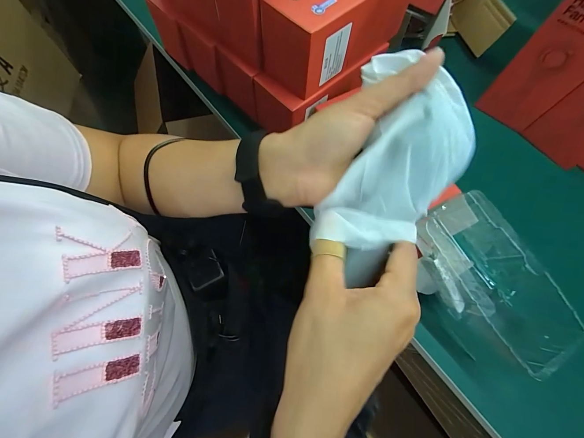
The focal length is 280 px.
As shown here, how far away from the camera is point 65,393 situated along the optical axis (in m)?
0.16

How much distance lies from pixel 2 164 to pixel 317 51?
280mm

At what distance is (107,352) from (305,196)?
17.3 cm

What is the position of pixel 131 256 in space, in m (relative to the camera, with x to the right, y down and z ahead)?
(-0.125, 0.029, 0.216)

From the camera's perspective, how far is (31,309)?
16.0cm

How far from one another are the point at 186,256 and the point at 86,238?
21.2 centimetres

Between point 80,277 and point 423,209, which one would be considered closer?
point 80,277

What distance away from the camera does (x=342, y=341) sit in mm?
157

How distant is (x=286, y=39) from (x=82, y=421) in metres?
0.36

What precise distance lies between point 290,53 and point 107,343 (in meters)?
0.32

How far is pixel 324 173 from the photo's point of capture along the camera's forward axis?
0.20 meters

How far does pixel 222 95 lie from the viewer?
1.445 feet

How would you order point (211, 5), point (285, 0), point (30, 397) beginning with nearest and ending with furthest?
point (30, 397) < point (285, 0) < point (211, 5)

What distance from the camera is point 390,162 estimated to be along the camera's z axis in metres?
0.18

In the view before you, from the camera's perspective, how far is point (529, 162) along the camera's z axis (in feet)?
1.37

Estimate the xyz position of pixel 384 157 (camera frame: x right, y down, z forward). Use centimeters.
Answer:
(6.0, -4.0, 18.2)

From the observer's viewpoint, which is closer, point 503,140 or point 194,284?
point 194,284

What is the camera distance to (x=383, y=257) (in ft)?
0.65

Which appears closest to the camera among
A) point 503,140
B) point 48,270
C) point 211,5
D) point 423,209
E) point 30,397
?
point 30,397

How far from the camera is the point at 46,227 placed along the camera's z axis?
17.5 centimetres

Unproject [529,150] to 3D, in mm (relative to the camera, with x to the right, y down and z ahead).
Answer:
(358, -104, 420)

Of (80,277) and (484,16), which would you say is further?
(484,16)

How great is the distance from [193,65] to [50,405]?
458mm
